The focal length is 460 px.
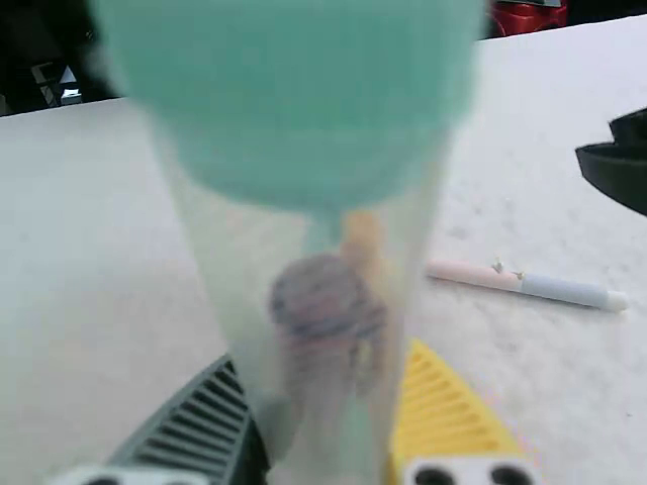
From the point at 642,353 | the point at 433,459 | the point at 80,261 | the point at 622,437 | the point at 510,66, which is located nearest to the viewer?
the point at 433,459

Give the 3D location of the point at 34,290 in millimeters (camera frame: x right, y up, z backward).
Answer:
(-174, -28, -276)

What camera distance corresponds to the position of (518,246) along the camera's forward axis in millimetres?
302

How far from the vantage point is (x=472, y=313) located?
265 mm

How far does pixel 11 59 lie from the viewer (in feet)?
4.04

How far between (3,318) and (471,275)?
27.5 cm

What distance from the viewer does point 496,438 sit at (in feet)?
0.24

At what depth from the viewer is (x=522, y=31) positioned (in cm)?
154.8

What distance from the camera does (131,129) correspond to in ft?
1.29

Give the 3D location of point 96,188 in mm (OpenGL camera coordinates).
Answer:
(-169, 42, -341)

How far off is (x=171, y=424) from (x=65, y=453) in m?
0.18

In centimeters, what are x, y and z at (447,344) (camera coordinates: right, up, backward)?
(6.8, -5.5, -25.1)

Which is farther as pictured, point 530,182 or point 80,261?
point 530,182

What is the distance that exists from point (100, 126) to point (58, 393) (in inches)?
9.78

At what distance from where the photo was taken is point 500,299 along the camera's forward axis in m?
0.27

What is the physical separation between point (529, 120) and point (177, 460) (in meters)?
0.42

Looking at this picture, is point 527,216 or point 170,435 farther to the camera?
point 527,216

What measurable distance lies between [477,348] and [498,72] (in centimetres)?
33.0

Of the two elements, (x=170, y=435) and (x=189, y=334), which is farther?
(x=189, y=334)

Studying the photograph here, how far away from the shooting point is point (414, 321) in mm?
259

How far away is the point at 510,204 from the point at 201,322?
228mm

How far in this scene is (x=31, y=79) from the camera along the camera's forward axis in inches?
51.70

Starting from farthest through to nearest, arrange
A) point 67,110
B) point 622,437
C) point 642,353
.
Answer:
point 67,110 > point 642,353 > point 622,437
